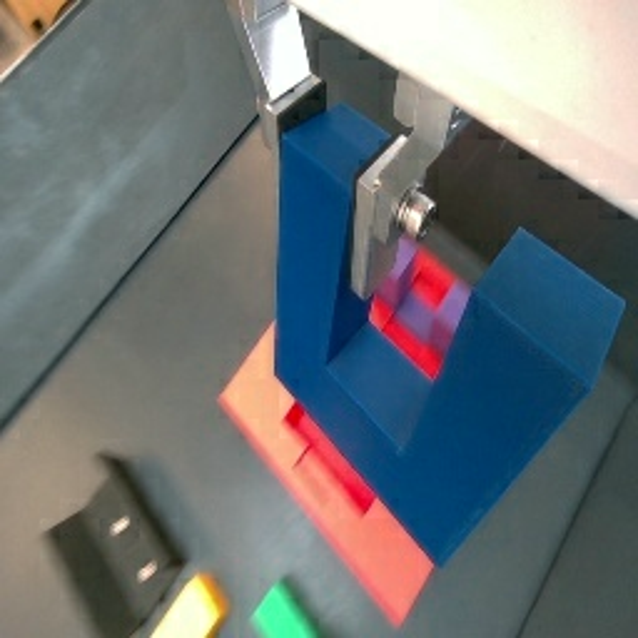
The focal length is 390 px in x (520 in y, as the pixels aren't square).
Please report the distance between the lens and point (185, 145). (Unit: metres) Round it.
Estimated at 0.54 metres.
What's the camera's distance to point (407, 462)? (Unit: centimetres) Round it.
That's 14 centimetres.
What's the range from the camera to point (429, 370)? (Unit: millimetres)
Maybe 388 millimetres.
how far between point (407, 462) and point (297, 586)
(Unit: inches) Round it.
About 12 inches.
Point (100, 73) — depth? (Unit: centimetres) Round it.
Roughly 49 centimetres.
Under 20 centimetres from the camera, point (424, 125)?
yes
